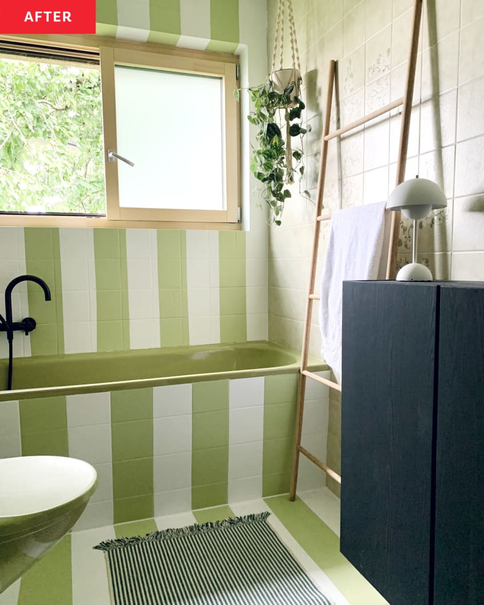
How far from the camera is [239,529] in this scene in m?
1.77

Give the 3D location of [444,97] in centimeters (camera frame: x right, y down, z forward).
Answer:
(62, -63, 139)

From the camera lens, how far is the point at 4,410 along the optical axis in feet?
5.48

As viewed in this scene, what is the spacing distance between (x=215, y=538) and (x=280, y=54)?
2.41 metres

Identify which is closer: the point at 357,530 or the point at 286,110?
the point at 357,530

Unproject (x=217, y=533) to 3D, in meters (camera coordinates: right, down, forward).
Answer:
(-0.09, 0.89, 1.75)

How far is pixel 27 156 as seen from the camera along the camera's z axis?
2.49 m

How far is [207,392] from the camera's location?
1896mm

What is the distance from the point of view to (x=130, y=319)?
8.31ft

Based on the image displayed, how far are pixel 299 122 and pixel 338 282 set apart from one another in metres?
1.00

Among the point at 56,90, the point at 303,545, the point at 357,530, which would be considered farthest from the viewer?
the point at 56,90

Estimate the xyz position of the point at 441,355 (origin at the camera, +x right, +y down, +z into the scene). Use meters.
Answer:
(0.41, 0.11, 0.94)

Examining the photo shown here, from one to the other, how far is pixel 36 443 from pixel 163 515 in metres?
0.60

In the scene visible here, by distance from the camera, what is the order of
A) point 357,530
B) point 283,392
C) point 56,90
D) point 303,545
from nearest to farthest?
1. point 357,530
2. point 303,545
3. point 283,392
4. point 56,90

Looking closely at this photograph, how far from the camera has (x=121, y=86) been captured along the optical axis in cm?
258

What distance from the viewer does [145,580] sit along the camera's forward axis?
1479 millimetres

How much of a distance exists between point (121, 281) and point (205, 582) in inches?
61.0

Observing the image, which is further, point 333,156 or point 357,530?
point 333,156

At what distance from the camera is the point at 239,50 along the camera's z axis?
270 centimetres

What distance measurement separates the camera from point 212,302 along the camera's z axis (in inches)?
106

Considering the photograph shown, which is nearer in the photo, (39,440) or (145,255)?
(39,440)

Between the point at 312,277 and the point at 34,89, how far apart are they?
1864 mm

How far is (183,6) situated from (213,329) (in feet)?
5.99
